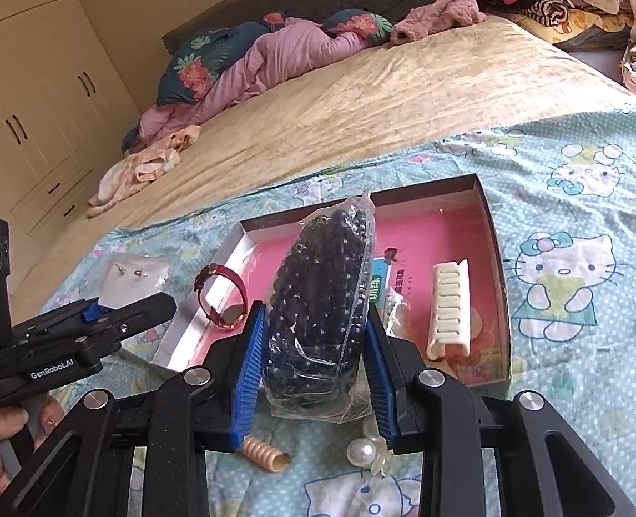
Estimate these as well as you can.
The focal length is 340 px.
<question>Is the distance from the camera to the spot at 387,155 smaller than the distance from the camera to the red-strapped wristwatch at 222,297? Return a boolean.</question>
<answer>false</answer>
<question>distance camera the spot at 392,119
In cm, please.</question>
<answer>approximately 59.6 cm</answer>
<question>Where in the image do you see a shallow open cardboard tray, and how far from the camera (in cm)?</question>
<answer>497,264, 23.5 cm</answer>
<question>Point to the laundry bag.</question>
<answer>not found</answer>
